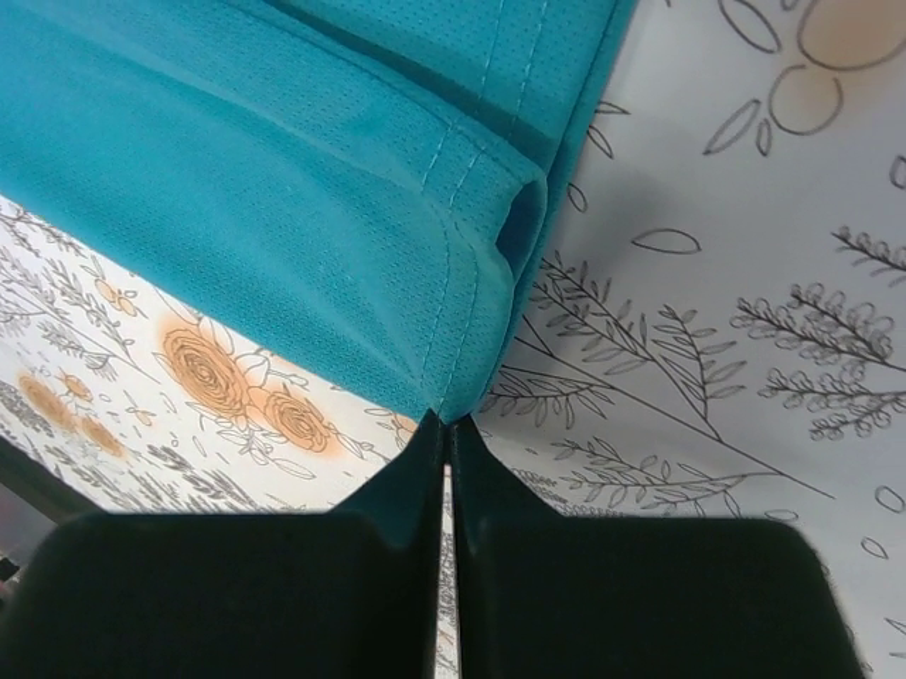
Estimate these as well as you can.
Left or right: where is the teal cloth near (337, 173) relative to the jaws?

It's left for the teal cloth.

After going 0.49 inches forward, am I still short of the teal cloth? (yes/no)

Yes

